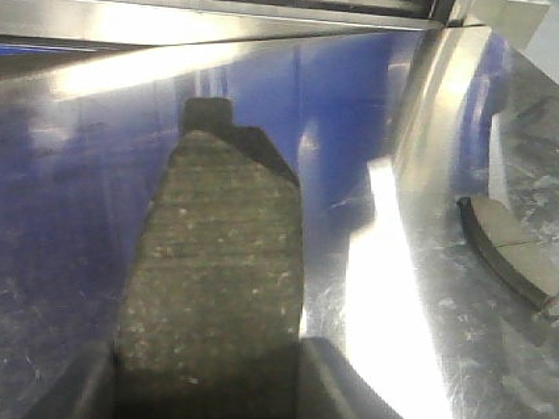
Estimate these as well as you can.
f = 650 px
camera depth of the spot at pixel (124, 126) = 51.7 cm
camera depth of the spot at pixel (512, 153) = 58.6 cm
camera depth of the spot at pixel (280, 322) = 11.5 cm
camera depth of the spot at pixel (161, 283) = 11.2 cm
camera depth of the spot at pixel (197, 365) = 11.1 cm
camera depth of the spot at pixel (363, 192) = 50.8 cm
